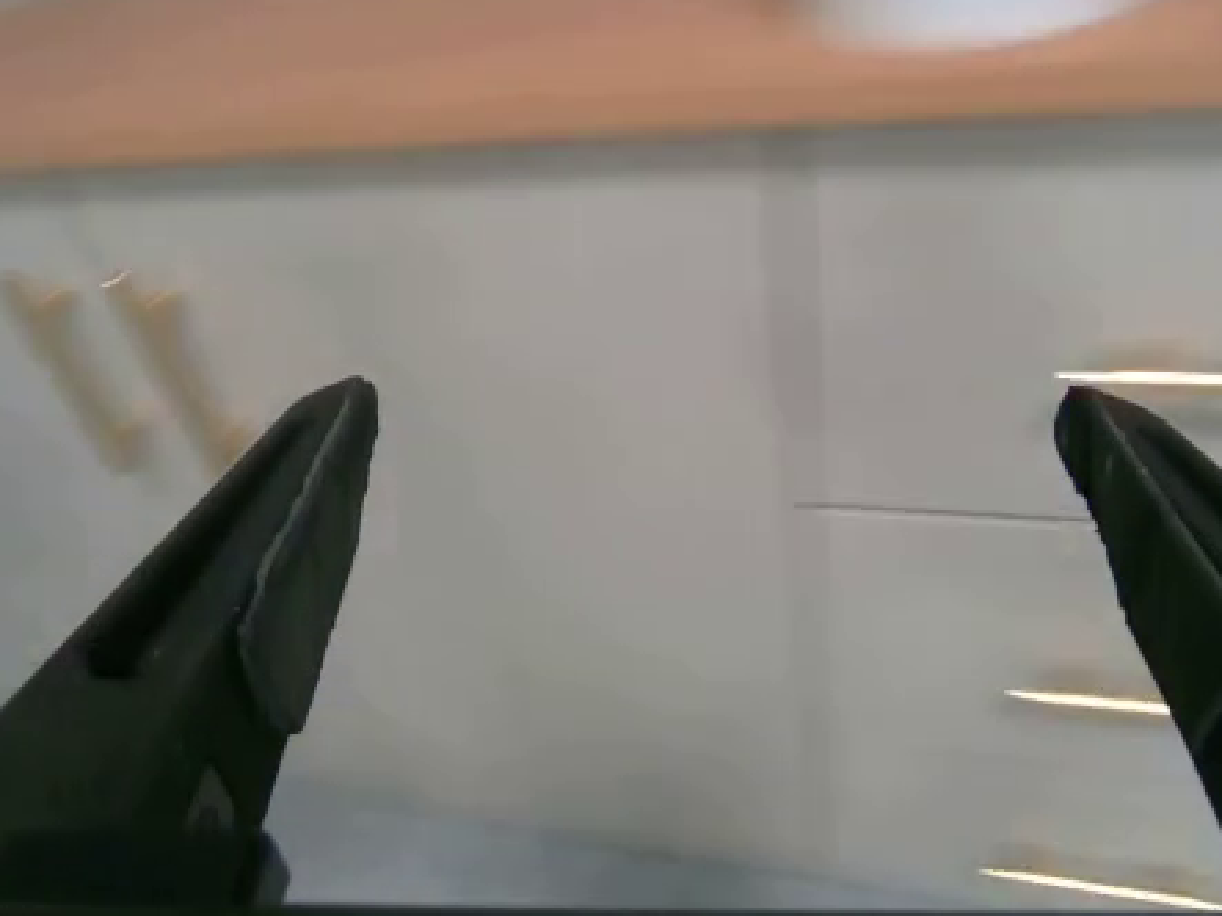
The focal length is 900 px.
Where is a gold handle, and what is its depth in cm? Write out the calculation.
Location: (39, 304)
Opposite edges: (29, 279), (136, 465)
Span in pixels = sqrt((136 - 29)**2 + (465 - 279)**2) = 215 px
Physical span ~ 13.8 cm
Distance = focal length * physical span / span in pixels = 900 * 13.8 / 215 = 57.8 cm
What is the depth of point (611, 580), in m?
0.58
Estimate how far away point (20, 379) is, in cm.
59.0
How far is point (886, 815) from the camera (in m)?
0.69
